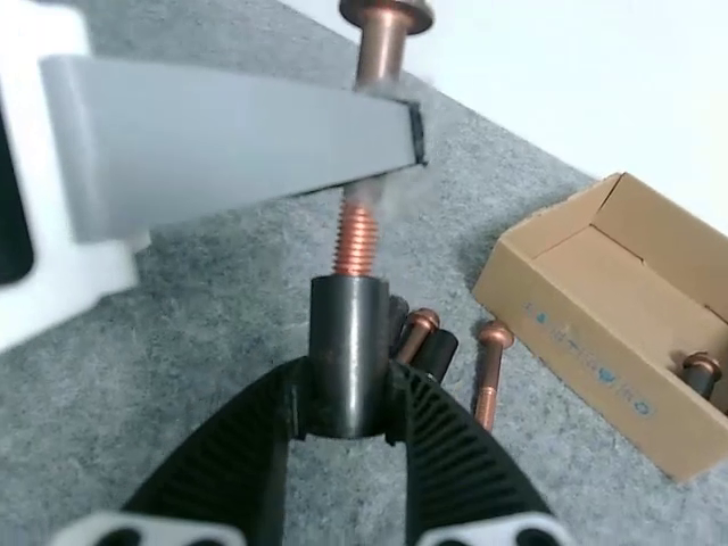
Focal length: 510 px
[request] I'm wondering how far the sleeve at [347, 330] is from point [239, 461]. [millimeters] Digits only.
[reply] 37
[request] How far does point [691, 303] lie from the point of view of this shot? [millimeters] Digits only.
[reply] 367
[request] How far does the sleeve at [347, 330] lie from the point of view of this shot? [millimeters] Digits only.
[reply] 114
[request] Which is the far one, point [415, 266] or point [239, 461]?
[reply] point [415, 266]
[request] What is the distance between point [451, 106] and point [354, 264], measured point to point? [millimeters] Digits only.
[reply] 453
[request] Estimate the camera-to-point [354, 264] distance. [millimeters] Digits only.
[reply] 120
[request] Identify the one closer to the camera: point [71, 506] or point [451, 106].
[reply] point [71, 506]
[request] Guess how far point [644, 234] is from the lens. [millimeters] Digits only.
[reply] 378
